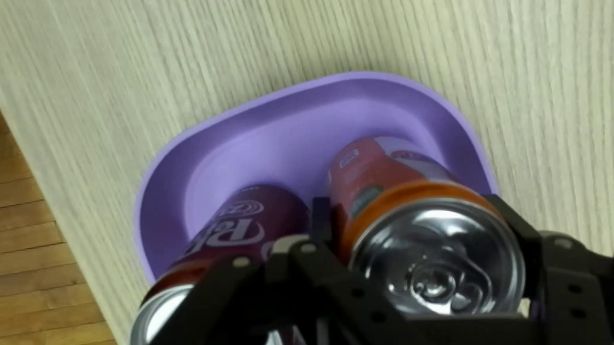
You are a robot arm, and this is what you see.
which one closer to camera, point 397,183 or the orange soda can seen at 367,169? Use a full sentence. In the depth comparison of point 397,183 and the orange soda can seen at 367,169, the closer one is point 397,183.
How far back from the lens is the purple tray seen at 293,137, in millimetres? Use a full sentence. In this image, the depth of the purple tray seen at 293,137 is roughly 237 mm.
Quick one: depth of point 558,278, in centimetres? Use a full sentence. The distance from the camera to point 558,278 is 9.8 cm.
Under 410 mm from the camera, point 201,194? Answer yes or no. yes
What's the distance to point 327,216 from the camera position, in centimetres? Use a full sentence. The camera is separated from point 327,216 by 14.5 cm.
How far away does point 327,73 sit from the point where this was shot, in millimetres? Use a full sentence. The distance from the camera to point 327,73 is 229 mm.
